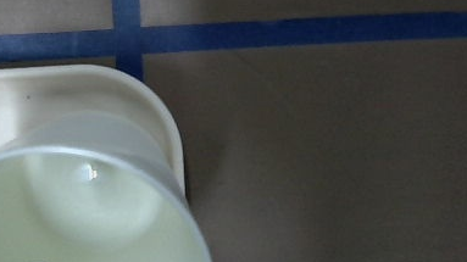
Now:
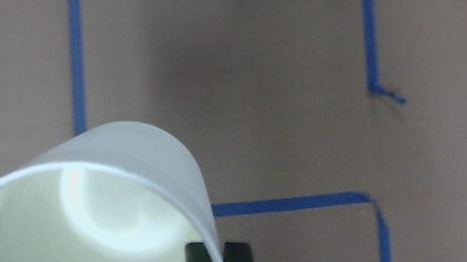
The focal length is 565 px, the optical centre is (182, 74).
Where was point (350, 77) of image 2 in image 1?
out of view
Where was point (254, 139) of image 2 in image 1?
out of view
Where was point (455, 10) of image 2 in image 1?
out of view
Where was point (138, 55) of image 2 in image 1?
out of view
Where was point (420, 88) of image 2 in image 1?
out of view
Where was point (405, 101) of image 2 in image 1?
out of view
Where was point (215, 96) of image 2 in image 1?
out of view
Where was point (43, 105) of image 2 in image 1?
out of view
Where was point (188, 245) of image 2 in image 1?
on the gripper
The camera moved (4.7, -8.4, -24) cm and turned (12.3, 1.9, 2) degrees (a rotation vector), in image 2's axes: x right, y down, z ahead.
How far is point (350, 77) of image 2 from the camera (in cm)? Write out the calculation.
Match in image 1: out of view, so can't triangulate
Depth by eye ≈ 46.3 cm
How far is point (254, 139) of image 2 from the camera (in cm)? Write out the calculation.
Match in image 1: out of view, so can't triangulate
Depth by eye ≈ 45.5 cm
